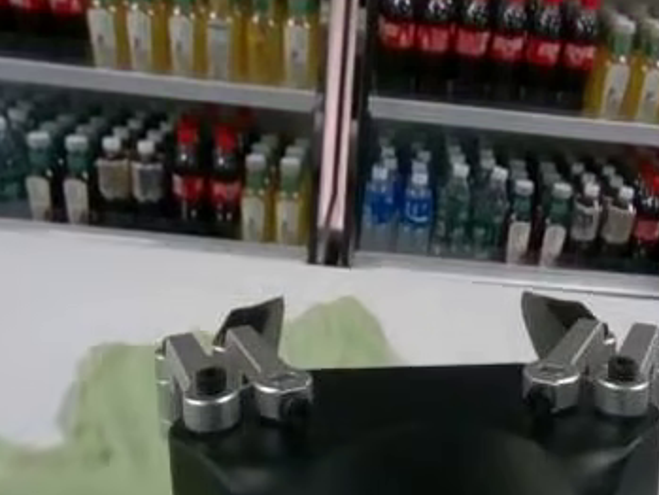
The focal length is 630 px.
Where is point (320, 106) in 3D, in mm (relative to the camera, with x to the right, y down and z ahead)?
(-14, -252, 1125)

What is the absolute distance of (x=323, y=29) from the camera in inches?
42.07

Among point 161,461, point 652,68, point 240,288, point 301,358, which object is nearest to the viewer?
point 161,461

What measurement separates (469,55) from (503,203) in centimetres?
30.6

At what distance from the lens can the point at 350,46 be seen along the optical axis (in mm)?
1065

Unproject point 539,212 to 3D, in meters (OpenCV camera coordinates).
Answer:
(0.440, -0.073, 1.267)

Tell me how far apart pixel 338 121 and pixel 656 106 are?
63.5 centimetres

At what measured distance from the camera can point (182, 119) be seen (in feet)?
4.841

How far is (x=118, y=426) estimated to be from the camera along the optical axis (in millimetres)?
320

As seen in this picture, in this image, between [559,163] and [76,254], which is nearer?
[76,254]

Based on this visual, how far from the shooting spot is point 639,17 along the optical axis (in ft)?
3.811

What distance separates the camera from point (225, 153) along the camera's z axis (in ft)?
4.254

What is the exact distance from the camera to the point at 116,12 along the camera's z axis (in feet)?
3.984

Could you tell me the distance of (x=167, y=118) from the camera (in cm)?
149.9

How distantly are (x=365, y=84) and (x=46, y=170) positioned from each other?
688 mm

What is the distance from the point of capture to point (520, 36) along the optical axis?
3.758 ft

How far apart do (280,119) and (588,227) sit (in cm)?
73.0

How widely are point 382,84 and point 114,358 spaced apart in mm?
966

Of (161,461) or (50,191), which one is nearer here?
(161,461)

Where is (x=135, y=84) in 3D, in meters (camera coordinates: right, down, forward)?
(-0.362, -0.310, 1.229)

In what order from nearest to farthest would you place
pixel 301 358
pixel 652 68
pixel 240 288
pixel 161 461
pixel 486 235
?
pixel 161 461 < pixel 301 358 < pixel 240 288 < pixel 652 68 < pixel 486 235

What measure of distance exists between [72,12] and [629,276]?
4.033 feet
